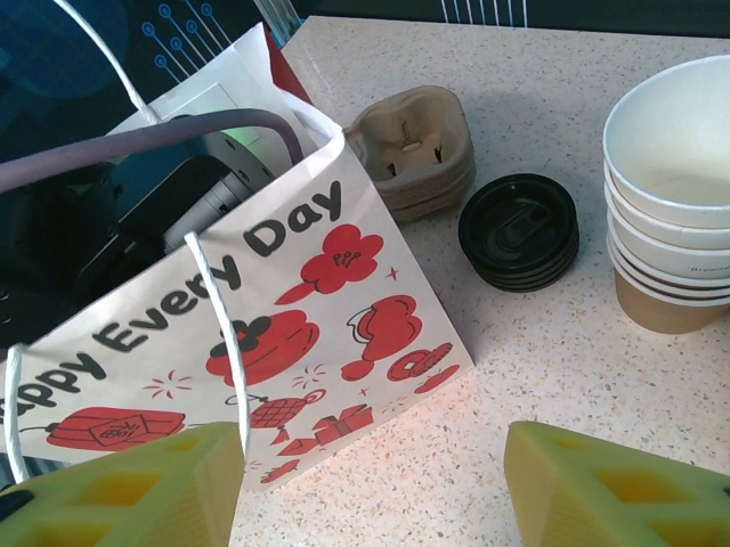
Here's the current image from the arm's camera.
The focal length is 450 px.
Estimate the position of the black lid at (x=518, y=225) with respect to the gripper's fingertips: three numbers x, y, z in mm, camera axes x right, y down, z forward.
(123, -78, 273)

